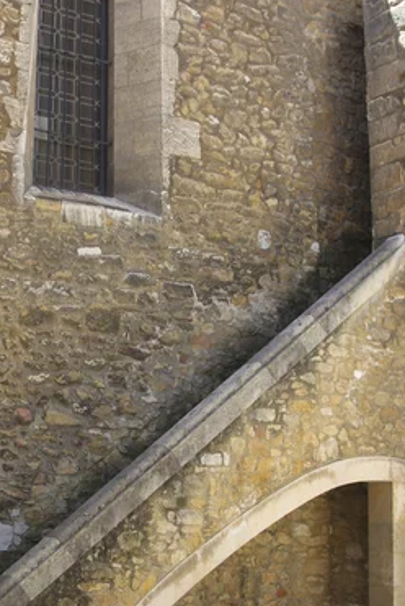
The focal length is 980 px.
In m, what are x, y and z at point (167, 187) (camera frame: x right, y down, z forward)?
(-0.27, -0.89, 7.54)

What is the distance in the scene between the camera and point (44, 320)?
680 centimetres

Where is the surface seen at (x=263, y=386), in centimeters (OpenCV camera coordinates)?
(39, 54, 629)

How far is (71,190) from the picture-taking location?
766 cm

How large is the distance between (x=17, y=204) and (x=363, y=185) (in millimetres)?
3348

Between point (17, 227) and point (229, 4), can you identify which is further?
point (229, 4)

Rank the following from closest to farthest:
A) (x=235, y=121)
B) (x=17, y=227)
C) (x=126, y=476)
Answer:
(x=126, y=476), (x=17, y=227), (x=235, y=121)

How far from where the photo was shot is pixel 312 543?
7994mm

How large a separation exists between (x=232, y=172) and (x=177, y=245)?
2.77 ft

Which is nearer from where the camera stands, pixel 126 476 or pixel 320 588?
pixel 126 476

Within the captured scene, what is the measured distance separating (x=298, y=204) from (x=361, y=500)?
2487 mm

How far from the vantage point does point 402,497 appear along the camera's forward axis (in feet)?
23.3

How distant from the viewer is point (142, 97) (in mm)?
7704

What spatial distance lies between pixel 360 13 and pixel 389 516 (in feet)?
14.9

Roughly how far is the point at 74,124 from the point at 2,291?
1815mm

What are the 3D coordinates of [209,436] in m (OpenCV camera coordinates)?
(0.05, 0.83, 6.00)

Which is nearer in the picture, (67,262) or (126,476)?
(126,476)

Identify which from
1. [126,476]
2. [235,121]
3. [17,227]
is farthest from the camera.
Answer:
[235,121]

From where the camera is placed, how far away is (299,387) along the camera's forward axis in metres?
6.51

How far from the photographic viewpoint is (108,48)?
802 cm

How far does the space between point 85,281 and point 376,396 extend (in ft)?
7.35

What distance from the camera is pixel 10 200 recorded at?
22.3 feet

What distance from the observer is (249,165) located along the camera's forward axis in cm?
802
